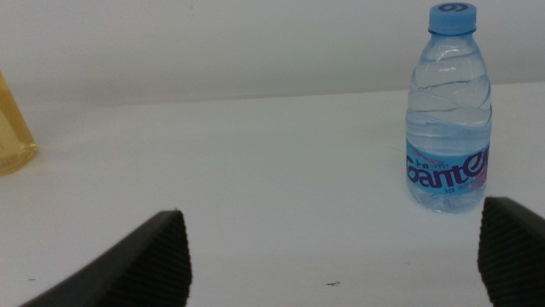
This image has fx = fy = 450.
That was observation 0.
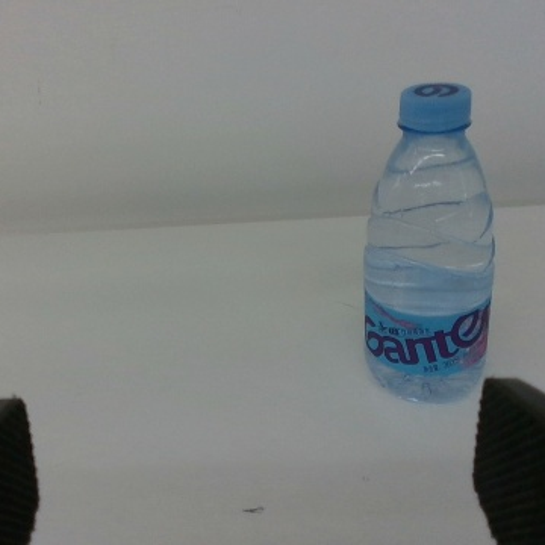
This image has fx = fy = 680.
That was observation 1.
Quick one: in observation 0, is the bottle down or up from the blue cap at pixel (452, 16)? down
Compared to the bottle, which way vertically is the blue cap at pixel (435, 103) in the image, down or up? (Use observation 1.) up
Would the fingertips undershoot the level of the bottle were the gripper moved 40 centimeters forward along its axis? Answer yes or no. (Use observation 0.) No
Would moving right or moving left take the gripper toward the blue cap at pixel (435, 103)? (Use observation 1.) right
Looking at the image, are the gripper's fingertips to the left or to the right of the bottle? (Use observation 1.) left
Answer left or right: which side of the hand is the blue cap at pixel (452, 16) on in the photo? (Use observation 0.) right
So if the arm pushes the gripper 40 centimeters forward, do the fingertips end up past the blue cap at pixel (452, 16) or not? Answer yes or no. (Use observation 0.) Yes
